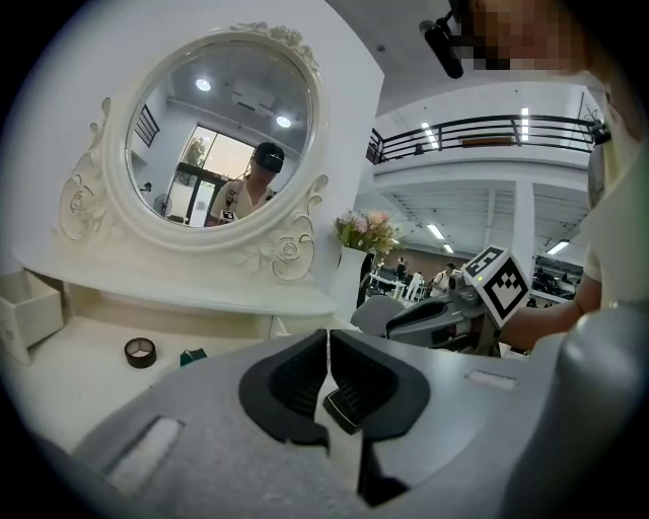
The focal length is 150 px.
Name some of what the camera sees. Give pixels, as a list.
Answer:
- oval mirror [223,122]

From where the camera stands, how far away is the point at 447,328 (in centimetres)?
14.9

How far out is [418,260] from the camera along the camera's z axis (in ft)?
14.747

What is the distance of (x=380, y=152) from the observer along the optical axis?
2.794m

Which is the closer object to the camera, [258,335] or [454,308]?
[454,308]

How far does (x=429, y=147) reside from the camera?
213.4cm

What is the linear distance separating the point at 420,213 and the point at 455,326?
4059 mm

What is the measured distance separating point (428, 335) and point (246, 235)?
367mm

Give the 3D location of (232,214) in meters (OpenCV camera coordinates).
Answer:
(-0.208, -0.092, 0.301)

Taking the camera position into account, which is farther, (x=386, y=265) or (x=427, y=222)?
(x=386, y=265)

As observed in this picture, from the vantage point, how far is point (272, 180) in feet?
1.126

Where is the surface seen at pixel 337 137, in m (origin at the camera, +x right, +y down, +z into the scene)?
(0.033, -0.399, 0.437)

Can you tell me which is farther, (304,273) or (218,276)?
(304,273)

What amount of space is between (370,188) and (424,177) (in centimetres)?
105.1

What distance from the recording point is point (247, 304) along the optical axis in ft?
0.800

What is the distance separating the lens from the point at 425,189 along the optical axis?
2.164 meters

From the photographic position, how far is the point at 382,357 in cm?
6.4

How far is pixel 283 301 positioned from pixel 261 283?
93 millimetres
